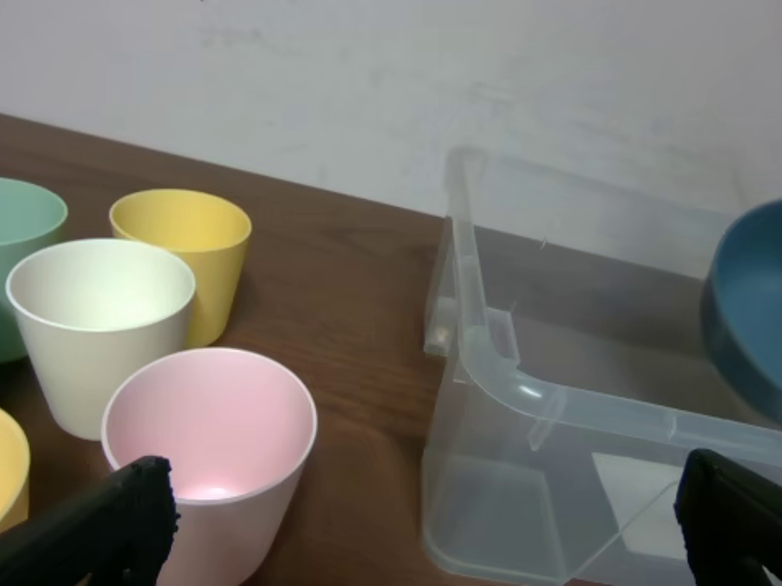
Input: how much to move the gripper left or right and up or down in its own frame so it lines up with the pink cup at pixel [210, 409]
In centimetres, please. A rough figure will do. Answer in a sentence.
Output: Move the gripper 9 cm to the left and 8 cm down.
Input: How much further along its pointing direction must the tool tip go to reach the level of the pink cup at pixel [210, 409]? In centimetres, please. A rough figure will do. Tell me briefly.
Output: 12 cm more.
